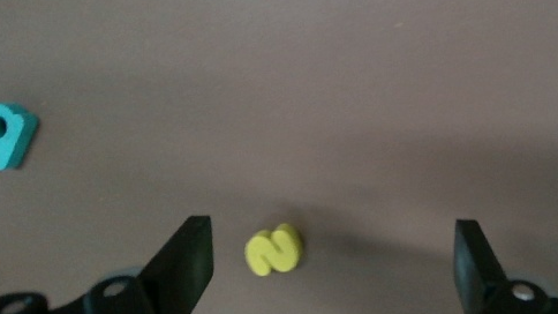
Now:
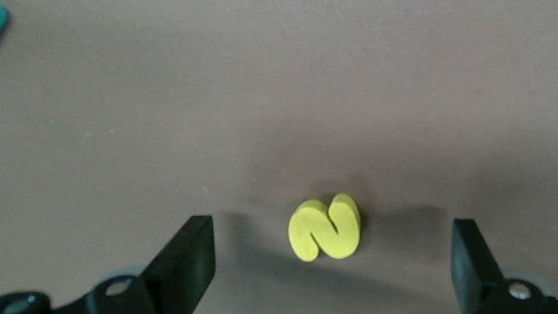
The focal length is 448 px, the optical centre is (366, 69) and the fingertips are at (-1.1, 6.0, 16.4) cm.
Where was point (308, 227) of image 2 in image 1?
[259, 251]
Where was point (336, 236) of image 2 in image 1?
[280, 255]
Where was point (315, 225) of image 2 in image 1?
[264, 249]
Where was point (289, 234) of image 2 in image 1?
[247, 257]
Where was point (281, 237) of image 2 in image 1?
[242, 258]
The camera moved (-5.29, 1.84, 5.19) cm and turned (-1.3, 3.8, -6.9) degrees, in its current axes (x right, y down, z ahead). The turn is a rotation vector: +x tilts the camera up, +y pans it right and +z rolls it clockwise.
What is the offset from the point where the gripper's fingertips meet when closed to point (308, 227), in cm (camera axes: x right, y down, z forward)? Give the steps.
In image 1: (259, 251)
Lens distortion: small
With the camera's turn undone = (259, 251) rotated by (1.3, -3.8, 6.9) degrees = (207, 227)
Parallax in x = 207 - 308 = -101 px
Pixels from centre = 207 - 366 = -159 px
Depth = (focal length · move right - pixels from centre · move ahead) / parallax = (448 · (-5.29) - (-159) · 5.19) / (-101) = (-2369.92 - (-825.21)) / (-101) = -1544.71 / (-101) = 15.3 cm
Right of the camera = (x - centre x) · depth / focal length = (308 - 366) · 15.3 / 448 = -2.0 cm
Down from the camera = (y - centre y) · depth / focal length = (227 - 69) · 15.3 / 448 = 5.4 cm
Offset = (right, down, depth) - fingertips = (-2.0, 5.4, 15.3) - (-1.1, 6.0, 16.4) = (-0.9, -0.6, -1.1) cm
Is that point where the fingertips would close? yes
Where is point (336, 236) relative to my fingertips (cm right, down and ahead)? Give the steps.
In image 1: (280, 255)
Lens distortion: small
With the camera's turn undone = (280, 255) rotated by (1.3, -3.8, 6.9) degrees = (228, 233)
Parallax in x = 228 - 336 = -108 px
Pixels from centre = 228 - 366 = -138 px
Depth = (focal length · move right - pixels from centre · move ahead) / parallax = (448 · (-5.29) - (-138) · 5.19) / (-108) = (-2369.92 - (-716.22)) / (-108) = -1653.7 / (-108) = 15.3 cm
Right of the camera = (x - centre x) · depth / focal length = (336 - 366) · 15.3 / 448 = -1.0 cm
Down from the camera = (y - centre y) · depth / focal length = (236 - 69) · 15.3 / 448 = 5.7 cm
Offset = (right, down, depth) - fingertips = (-1.0, 5.7, 15.3) - (-1.1, 6.0, 16.4) = (0.1, -0.3, -1.1) cm
Is that point where the fingertips would close? yes
